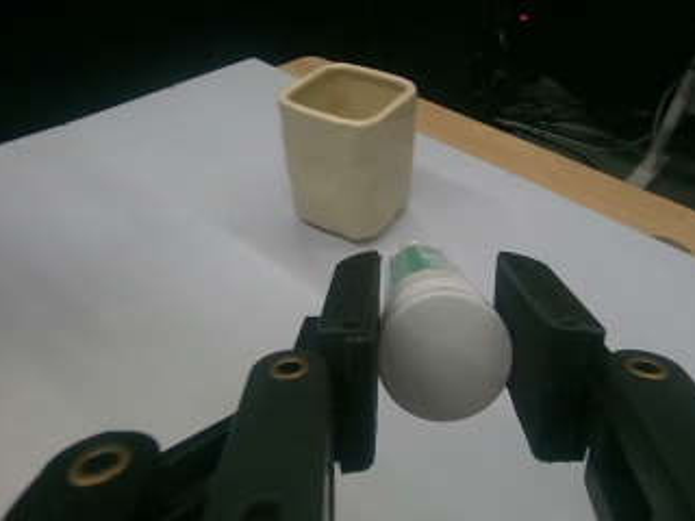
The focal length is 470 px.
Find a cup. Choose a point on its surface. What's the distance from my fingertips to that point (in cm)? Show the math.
Where the fingertips would meet: at (424, 287), depth ≈ 11.2 cm
Cup: at (357, 174), depth ≈ 32.9 cm
Ahead = object depth - fingertip depth = 32.9 - 11.2 = 21.7 cm
Right of the fingertips ≈ -2.9 cm
Down from the fingertips ≈ -6.6 cm
Distance = √(ahead² + right² + down²) = √(21.7² + (-2.9)² + (-6.6)²) = 22.9 cm
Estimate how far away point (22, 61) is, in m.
0.814
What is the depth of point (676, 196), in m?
1.563
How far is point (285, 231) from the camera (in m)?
0.389
